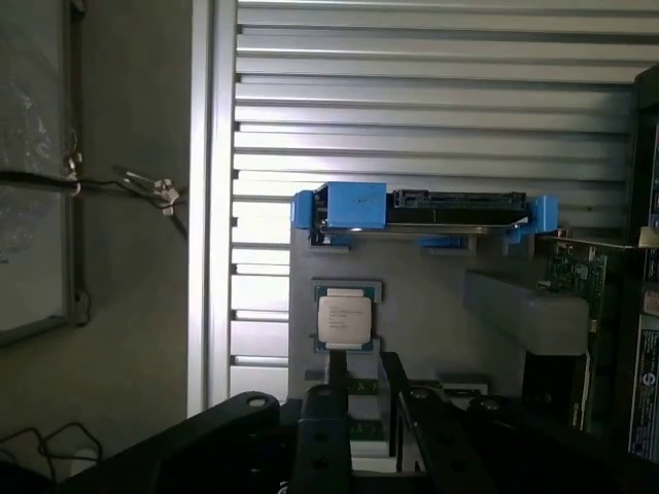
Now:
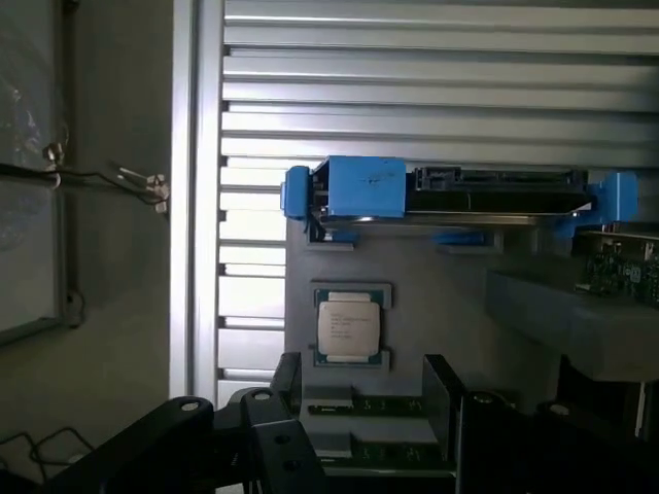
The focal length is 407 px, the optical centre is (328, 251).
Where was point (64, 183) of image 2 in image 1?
[82, 191]
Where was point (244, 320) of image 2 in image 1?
[253, 313]
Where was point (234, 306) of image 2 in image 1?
[244, 301]
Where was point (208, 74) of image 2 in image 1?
[222, 99]
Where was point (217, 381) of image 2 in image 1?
[230, 367]
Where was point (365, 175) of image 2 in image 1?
[355, 196]
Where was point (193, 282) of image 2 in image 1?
[208, 280]
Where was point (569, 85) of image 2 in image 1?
[536, 109]
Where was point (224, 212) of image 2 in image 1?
[236, 219]
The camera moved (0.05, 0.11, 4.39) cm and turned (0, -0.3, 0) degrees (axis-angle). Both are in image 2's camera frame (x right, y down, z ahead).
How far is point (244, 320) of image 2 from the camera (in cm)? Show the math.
In image 1: (253, 313)
Lens distortion: small
Corrected for the turn = (253, 313) rotated by (0, 0.3, 0) degrees = (255, 313)
Disparity in x = 255 - 244 = 11 px
Pixels from centre = 255 - 328 = -73 px
Depth = (focal length * move right - pixels from centre * move ahead) / disparity = (407 * 0.05 - (-73) * 4.39) / 11 = (20.35 - (-320.47)) / 11 = 340.82 / 11 = 31.0 cm
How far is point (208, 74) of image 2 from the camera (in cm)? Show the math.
In image 1: (222, 99)
Lens distortion: small
Corrected for the turn = (222, 99) rotated by (0, 0.3, 0) degrees = (224, 99)
Disparity in y = 99 - 74 = 25 px
Pixels from centre = 99 - 251 = -152 px
Depth = (focal length * move down - pixels from centre * move ahead) / disparity = (407 * 0.11 - (-152) * 4.39) / 25 = (44.77 - (-667.28)) / 25 = 712.05 / 25 = 28.5 cm
